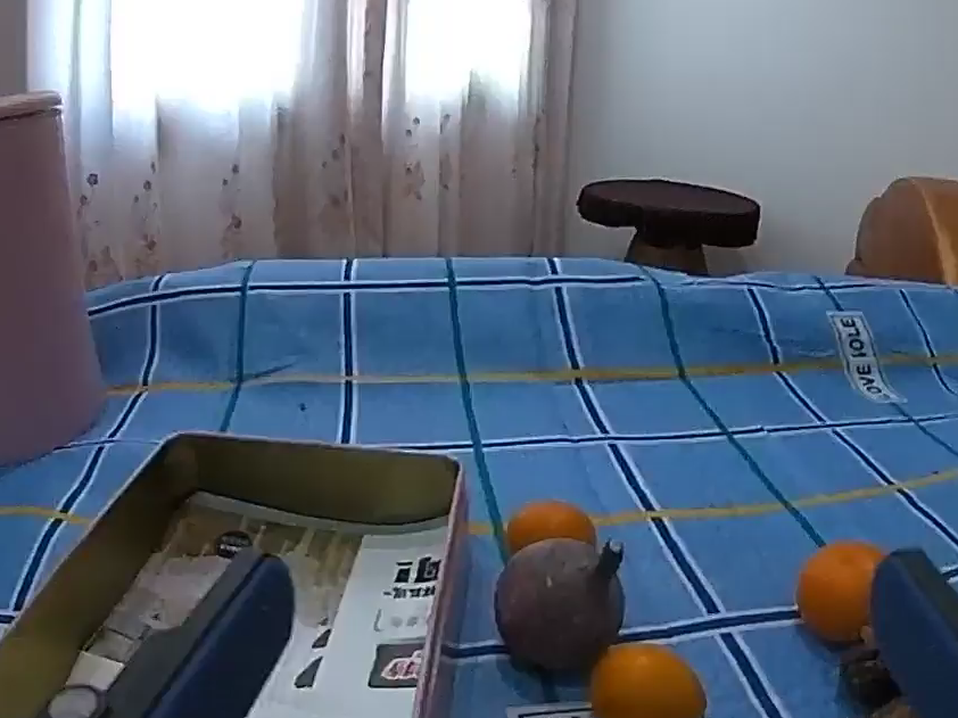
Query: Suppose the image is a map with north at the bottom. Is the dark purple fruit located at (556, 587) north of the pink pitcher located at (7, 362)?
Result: Yes
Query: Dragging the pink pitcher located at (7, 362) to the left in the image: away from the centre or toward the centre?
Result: Away from the centre
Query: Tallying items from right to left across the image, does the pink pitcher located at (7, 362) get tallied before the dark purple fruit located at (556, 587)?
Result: No
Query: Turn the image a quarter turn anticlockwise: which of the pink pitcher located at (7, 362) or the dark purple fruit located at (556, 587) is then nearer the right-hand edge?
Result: The dark purple fruit
